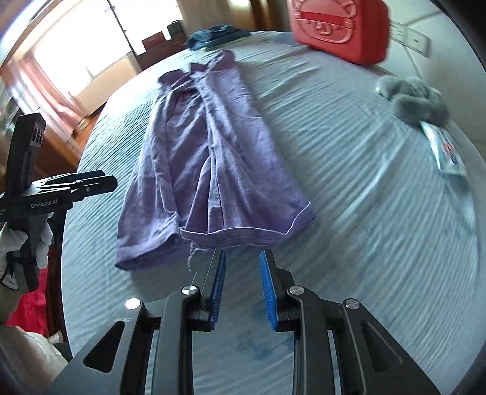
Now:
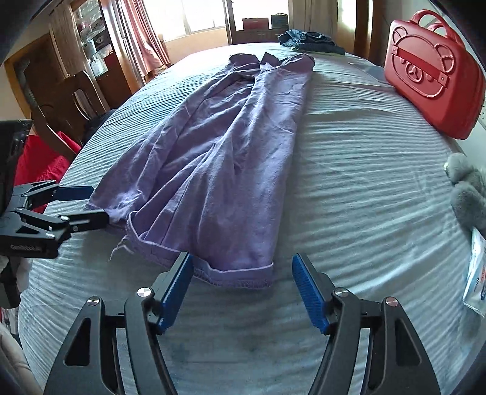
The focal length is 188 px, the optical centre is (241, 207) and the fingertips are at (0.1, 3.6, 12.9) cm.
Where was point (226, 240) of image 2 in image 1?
[271, 203]
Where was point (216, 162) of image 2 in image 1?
[228, 158]
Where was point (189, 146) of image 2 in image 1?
[181, 163]
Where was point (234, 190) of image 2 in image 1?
[252, 172]
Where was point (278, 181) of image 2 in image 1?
[276, 152]
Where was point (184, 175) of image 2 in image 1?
[205, 180]
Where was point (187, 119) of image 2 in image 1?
[165, 143]
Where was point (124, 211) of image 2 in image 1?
[170, 231]
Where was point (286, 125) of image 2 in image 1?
[252, 113]
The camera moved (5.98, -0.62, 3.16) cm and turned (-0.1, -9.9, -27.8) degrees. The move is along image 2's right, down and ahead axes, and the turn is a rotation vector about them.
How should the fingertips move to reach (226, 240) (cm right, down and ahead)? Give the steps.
Match in image 1: (271, 203)
Lens distortion: small
Without the rotation = (271, 203) rotated by (0.1, 9.9, 27.8) degrees = (303, 226)
Disparity in x = 303 - 226 = 77 px
Pixels from centre = 303 - 241 = 62 px
Depth = (focal length * move right - pixels from centre * move ahead) / disparity = (188 * 5.98 - 62 * 3.16) / 77 = (1124.24 - 195.92) / 77 = 928.32 / 77 = 12.1 cm
Right of the camera = (x - centre x) * depth / focal length = (226 - 241) * 12.1 / 188 = -1.0 cm
Down from the camera = (y - centre y) * depth / focal length = (240 - 207) * 12.1 / 188 = 2.1 cm
Offset = (right, down, depth) - fingertips = (-1.0, 2.1, 12.1) - (0.1, 3.6, 12.9) = (-1.1, -1.5, -0.8) cm
Between the fingers? maybe
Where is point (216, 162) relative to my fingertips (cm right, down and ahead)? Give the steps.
Match in image 1: (228, 158)
Lens distortion: small
Without the rotation = (228, 158) rotated by (0.1, 9.9, 27.8) degrees = (284, 164)
Disparity in x = 284 - 216 = 68 px
Pixels from centre = 284 - 241 = 43 px
Depth = (focal length * move right - pixels from centre * move ahead) / disparity = (188 * 5.98 - 43 * 3.16) / 68 = (1124.24 - 135.88) / 68 = 988.36 / 68 = 14.5 cm
Right of the camera = (x - centre x) * depth / focal length = (216 - 241) * 14.5 / 188 = -1.9 cm
Down from the camera = (y - centre y) * depth / focal length = (162 - 207) * 14.5 / 188 = -3.5 cm
Offset = (right, down, depth) - fingertips = (-1.9, -3.5, 14.5) - (0.1, 3.6, 12.9) = (-2.0, -7.1, 1.6) cm
Between the fingers? no
